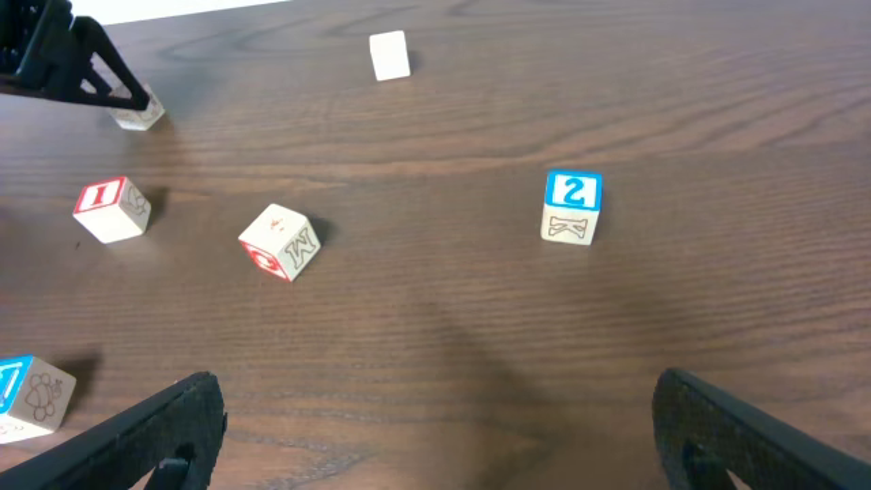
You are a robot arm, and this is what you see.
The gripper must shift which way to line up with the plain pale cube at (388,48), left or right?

left

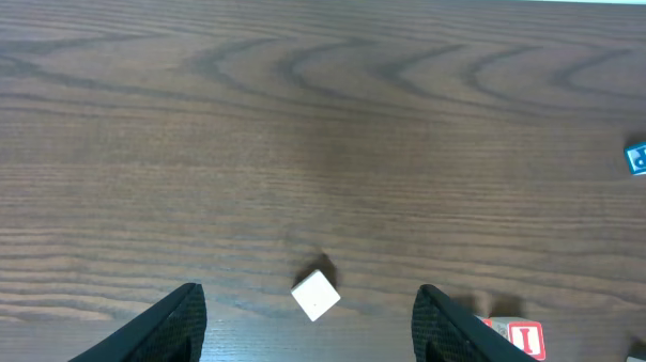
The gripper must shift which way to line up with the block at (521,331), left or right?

right

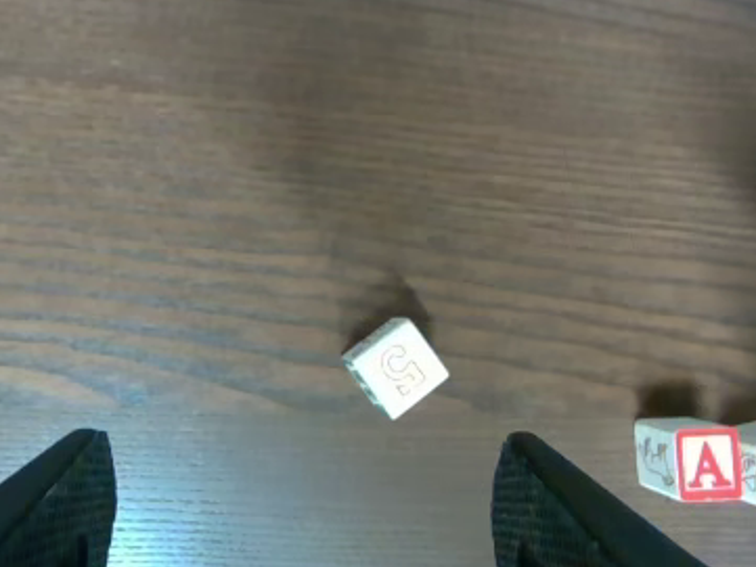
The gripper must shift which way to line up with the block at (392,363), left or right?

right

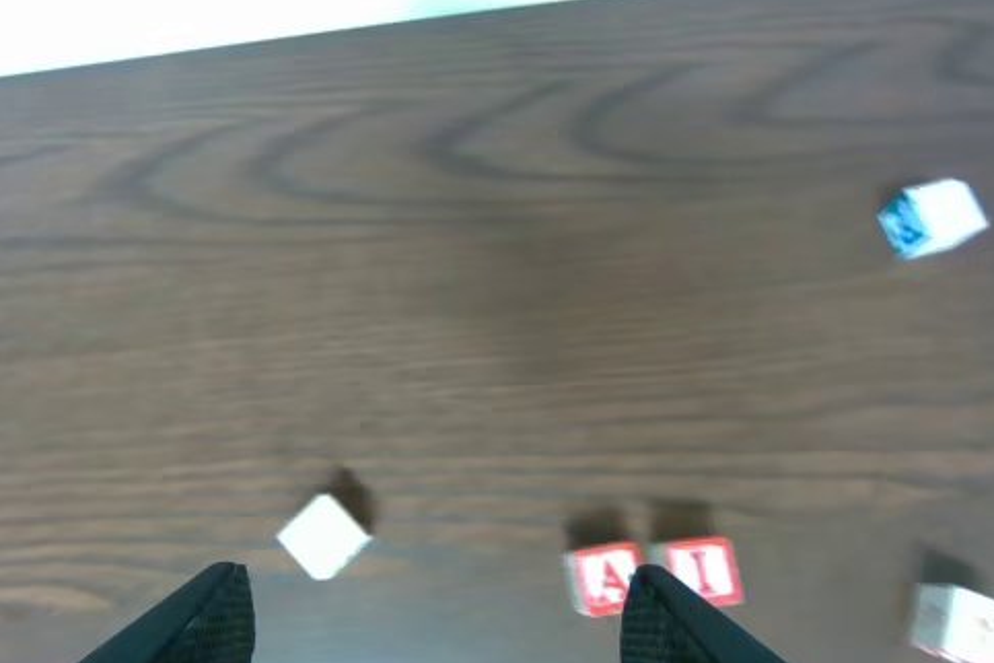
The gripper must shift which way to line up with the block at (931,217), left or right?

right

